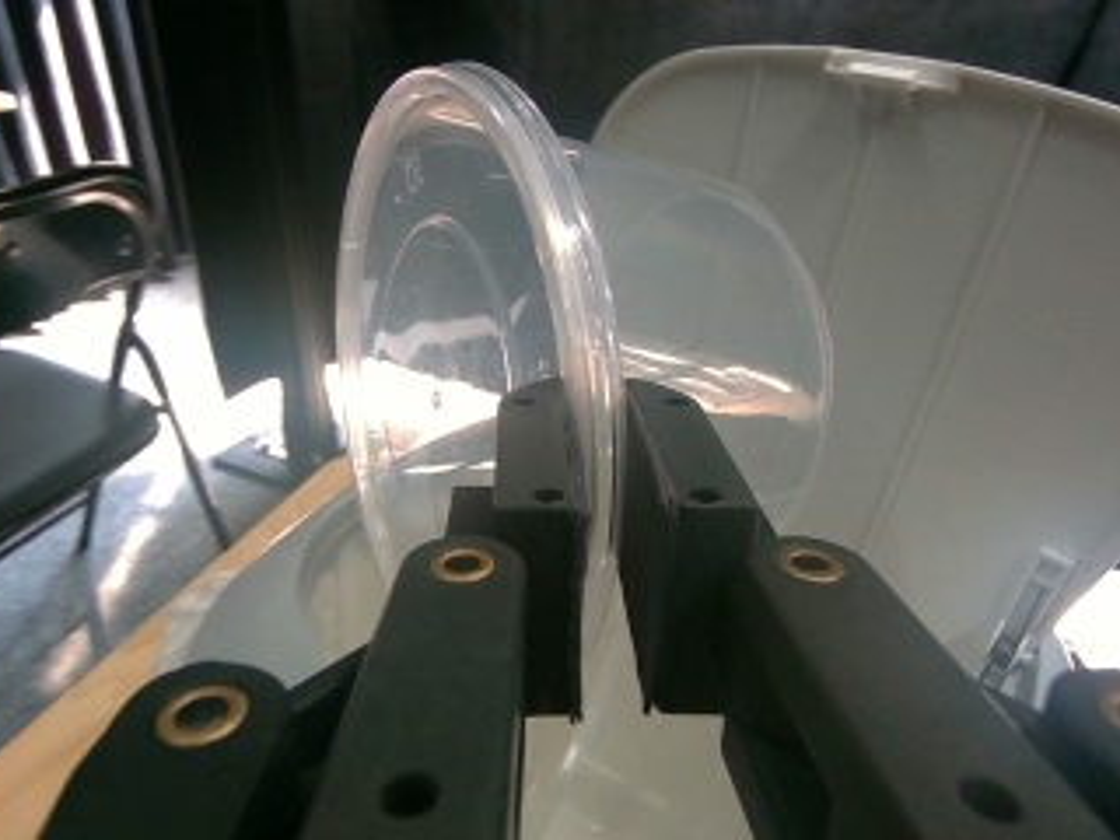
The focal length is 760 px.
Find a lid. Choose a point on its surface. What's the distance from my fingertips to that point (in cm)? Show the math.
Where the fingertips would meet: at (585, 471), depth ≈ 11.4 cm
Lid: at (1020, 229), depth ≈ 16.7 cm
Ahead = object depth - fingertip depth = 16.7 - 11.4 = 5.3 cm
Right of the fingertips ≈ 10.1 cm
Down from the fingertips ≈ -5.0 cm
Distance = √(ahead² + right² + down²) = √(5.3² + 10.1² + (-5.0)²) = 12.5 cm
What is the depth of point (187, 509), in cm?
146.8
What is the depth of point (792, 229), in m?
0.20
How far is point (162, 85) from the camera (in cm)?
117.2
